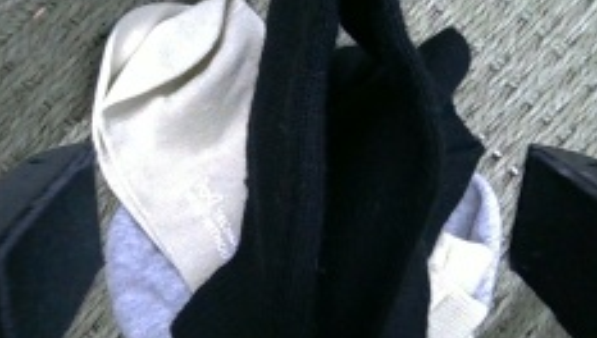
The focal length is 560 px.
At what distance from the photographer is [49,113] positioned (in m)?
0.199

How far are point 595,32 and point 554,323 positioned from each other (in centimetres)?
11.9

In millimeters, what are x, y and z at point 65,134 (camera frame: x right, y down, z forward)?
(-86, -13, 200)

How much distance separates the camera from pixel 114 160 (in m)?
0.185

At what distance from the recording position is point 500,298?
22.1 cm

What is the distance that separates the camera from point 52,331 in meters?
0.083

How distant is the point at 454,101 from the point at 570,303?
14.0 cm

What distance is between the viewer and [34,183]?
0.084 m

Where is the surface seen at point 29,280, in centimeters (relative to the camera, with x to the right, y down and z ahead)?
(-3.7, 1.5, 7.5)

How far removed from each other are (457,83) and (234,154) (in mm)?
82

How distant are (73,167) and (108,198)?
115mm

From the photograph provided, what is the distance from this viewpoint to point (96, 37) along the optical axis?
0.667 ft

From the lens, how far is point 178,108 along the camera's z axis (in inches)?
7.45

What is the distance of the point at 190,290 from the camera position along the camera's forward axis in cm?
17.7

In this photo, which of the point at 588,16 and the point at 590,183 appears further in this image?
the point at 588,16

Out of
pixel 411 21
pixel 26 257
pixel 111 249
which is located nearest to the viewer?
pixel 26 257

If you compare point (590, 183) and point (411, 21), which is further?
point (411, 21)

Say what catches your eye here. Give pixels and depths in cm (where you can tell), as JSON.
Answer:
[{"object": "cream sock", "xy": [175, 139], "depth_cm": 18.9}, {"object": "long black sock", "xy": [342, 216]}]
